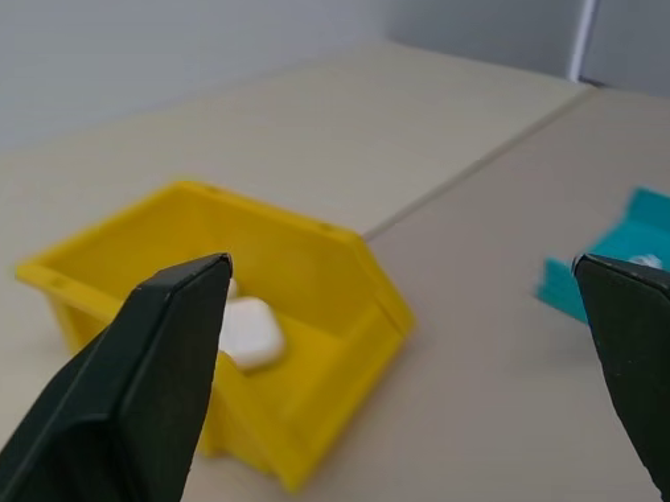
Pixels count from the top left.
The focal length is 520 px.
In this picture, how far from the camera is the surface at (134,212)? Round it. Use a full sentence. In camera coordinates, the surface at (134,212) has a depth of 12 in.
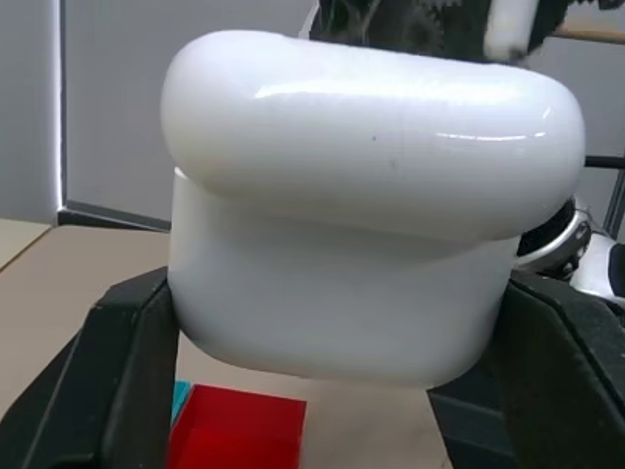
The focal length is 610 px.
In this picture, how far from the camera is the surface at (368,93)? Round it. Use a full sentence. In camera coordinates, the surface at (368,93) has a depth of 3 in.
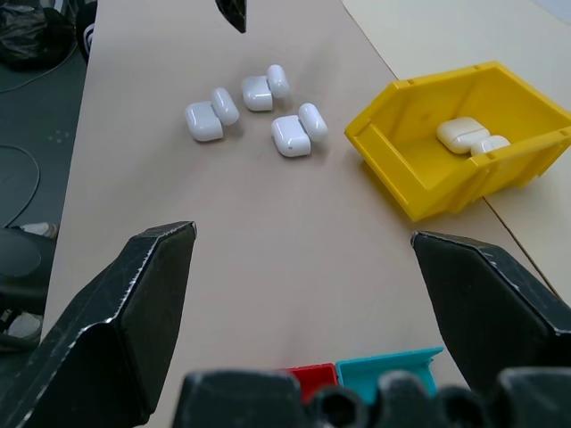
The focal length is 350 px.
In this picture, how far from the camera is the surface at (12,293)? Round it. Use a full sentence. In camera coordinates, the surface at (12,293) has a depth of 16 in.
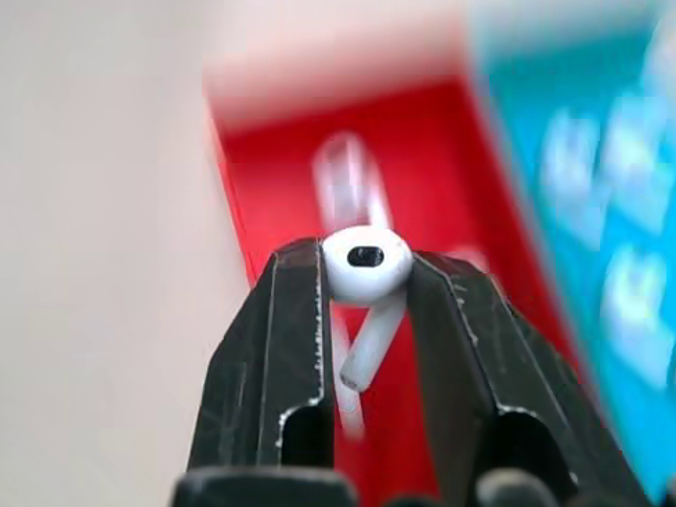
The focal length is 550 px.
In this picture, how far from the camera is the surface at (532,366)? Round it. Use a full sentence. In camera coordinates, the surface at (532,366) has a depth of 3 in.
